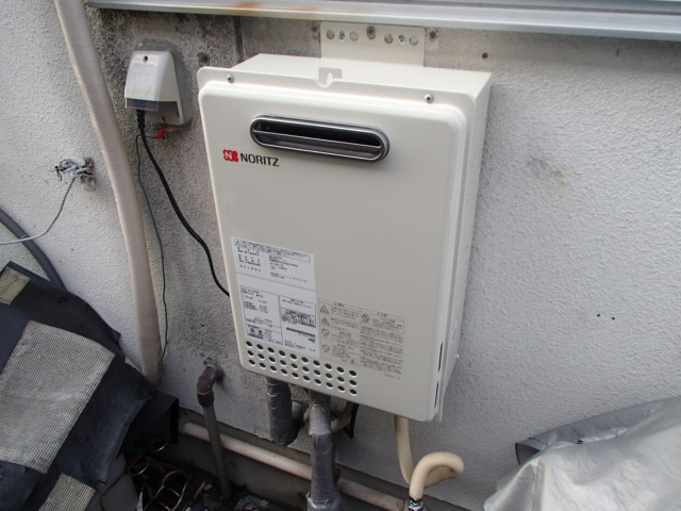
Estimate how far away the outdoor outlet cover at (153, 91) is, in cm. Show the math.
Opposite edges: (158, 49), (158, 124)
True size ≈ 12.0 cm
Apparent size = 124 - 49 = 75 px
Focal length ≈ 550 px
Depth = focal length × true size / apparent size = 550 × 12.0 / 75 = 88.0 cm
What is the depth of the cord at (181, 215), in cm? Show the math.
Opposite edges: (136, 110), (222, 293)
True size ≈ 36.3 cm
Apparent size = √((222 - 136)² + (293 - 110)²) = 202 px
Depth = focal length × true size / apparent size = 550 × 36.3 / 202 = 98.8 cm
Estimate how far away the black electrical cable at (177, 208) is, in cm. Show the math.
Opposite edges: (136, 112), (222, 293)
True size ≈ 35.9 cm
Apparent size = √((222 - 136)² + (293 - 112)²) = 200 px
Depth = focal length × true size / apparent size = 550 × 35.9 / 200 = 98.7 cm
